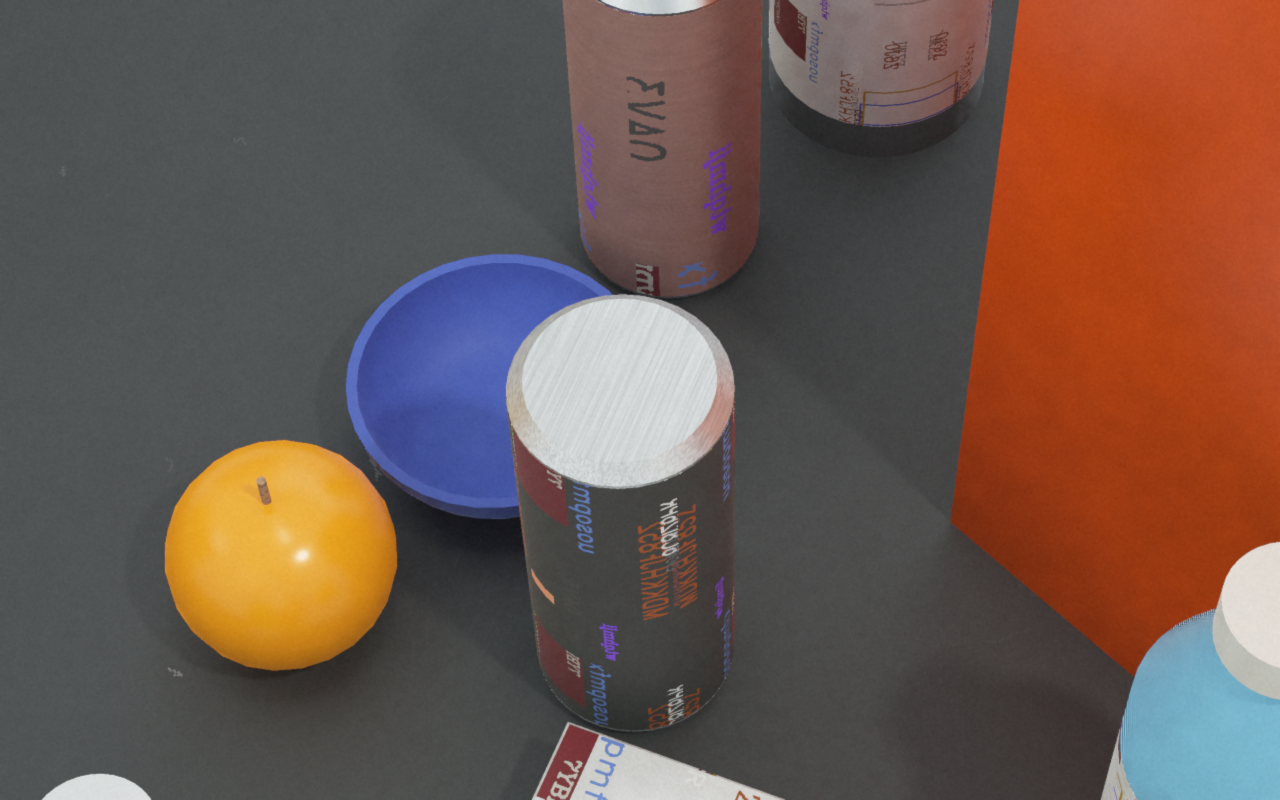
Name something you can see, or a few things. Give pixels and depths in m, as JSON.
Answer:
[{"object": "can", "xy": [627, 507], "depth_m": 0.635}]

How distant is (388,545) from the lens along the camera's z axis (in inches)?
28.70

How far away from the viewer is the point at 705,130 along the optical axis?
29.37 inches

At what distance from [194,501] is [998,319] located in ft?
0.699

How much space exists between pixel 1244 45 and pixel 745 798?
0.814 feet

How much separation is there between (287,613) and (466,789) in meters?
0.068

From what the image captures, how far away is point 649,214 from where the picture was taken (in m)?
0.774

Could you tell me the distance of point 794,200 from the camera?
2.728 feet

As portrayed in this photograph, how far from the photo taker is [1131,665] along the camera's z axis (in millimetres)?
739

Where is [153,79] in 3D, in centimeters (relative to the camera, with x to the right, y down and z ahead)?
(-15.2, -10.0, 86.4)

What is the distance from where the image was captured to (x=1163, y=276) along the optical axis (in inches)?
24.00

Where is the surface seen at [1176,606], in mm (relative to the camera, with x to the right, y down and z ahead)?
(135, 52, 699)

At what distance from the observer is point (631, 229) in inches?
30.83

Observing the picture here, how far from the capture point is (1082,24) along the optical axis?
57.4cm

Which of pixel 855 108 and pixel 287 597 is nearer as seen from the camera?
pixel 287 597

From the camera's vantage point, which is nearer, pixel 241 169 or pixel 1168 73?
pixel 1168 73

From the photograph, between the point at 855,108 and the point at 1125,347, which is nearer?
the point at 1125,347
